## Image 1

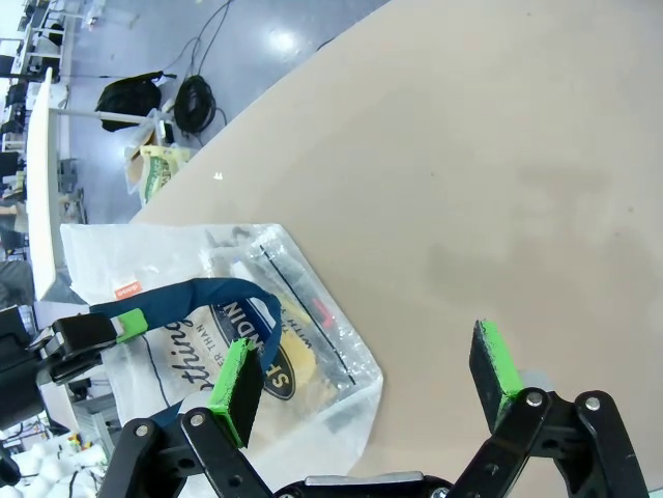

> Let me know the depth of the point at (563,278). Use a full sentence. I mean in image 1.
The point at (563,278) sits 290 mm from the camera.
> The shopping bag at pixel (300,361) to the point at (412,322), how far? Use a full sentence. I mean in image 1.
A string stretched from the shopping bag at pixel (300,361) to the point at (412,322) would measure 127 mm.
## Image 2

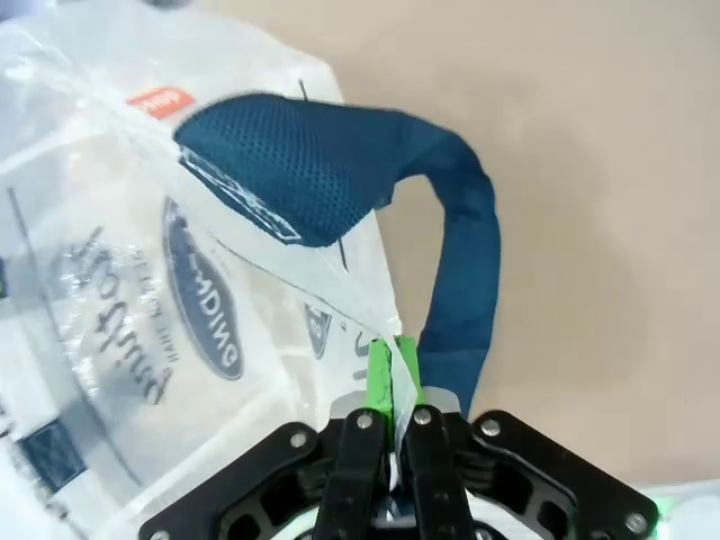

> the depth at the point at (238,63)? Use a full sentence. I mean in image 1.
Measured from the camera, the point at (238,63) is 1680 mm away.
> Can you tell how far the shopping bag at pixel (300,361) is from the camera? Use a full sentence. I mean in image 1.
The shopping bag at pixel (300,361) sits 392 mm from the camera.
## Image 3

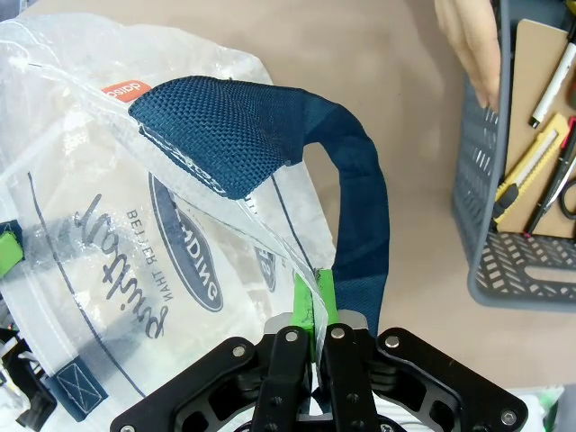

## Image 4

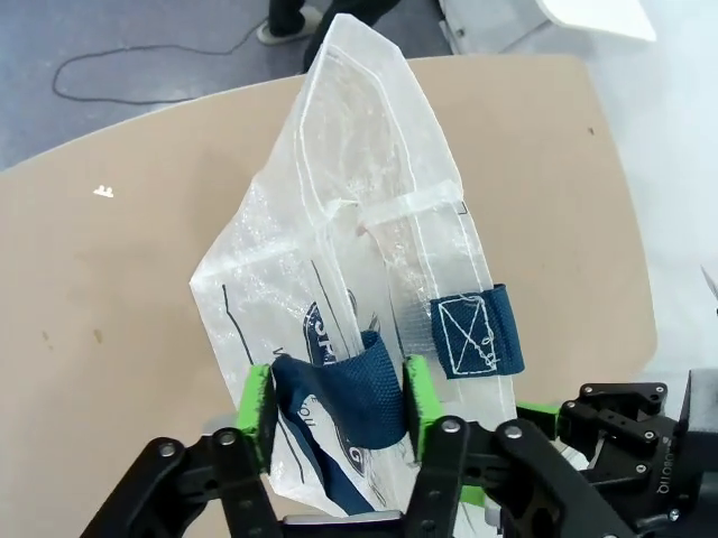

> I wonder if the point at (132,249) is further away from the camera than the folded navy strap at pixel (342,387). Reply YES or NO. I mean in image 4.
YES
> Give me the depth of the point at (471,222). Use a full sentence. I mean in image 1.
From the lens, the point at (471,222) is about 351 mm away.
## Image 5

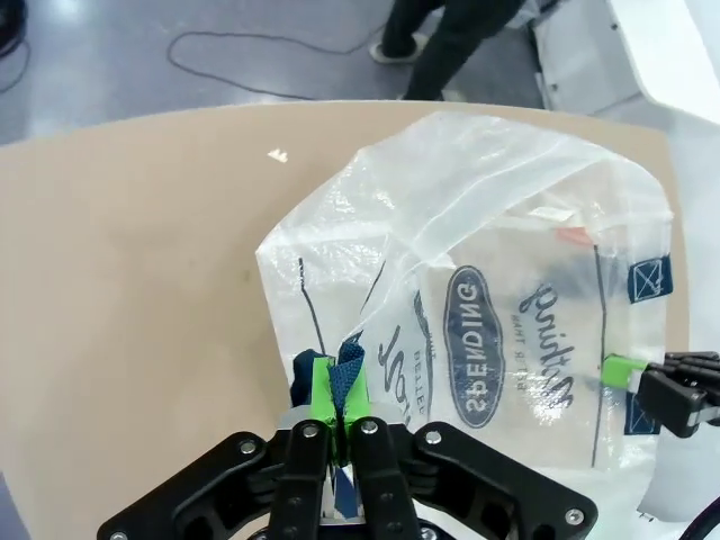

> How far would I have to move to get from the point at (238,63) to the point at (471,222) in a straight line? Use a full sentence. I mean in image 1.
The point at (238,63) and the point at (471,222) sit about 1728 mm from each other.
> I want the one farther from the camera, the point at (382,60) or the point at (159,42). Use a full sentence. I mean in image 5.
For the point at (382,60) versus the point at (159,42), the deeper object is the point at (382,60).
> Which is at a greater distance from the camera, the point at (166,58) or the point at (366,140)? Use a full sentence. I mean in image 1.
From the camera's viewpoint, the farther of the point at (166,58) and the point at (366,140) is the point at (166,58).
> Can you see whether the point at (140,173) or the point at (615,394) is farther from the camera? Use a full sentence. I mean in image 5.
Of the point at (140,173) and the point at (615,394), the one sitting further away is the point at (140,173).
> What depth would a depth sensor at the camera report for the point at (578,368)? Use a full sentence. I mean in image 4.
The camera sees the point at (578,368) at a depth of 548 mm.
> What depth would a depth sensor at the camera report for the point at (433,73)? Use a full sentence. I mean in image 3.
Along the camera's viewing axis, the point at (433,73) is 261 mm out.
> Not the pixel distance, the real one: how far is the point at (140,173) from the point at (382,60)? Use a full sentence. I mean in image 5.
The 3D distance between the point at (140,173) and the point at (382,60) comes to 1381 mm.
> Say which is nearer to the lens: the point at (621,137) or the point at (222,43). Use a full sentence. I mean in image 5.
Between the point at (222,43) and the point at (621,137), the nearer to the camera turns out to be the point at (621,137).
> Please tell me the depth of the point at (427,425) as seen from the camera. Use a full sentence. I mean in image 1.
From the lens, the point at (427,425) is about 378 mm away.
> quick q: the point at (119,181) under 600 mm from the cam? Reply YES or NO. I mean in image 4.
YES
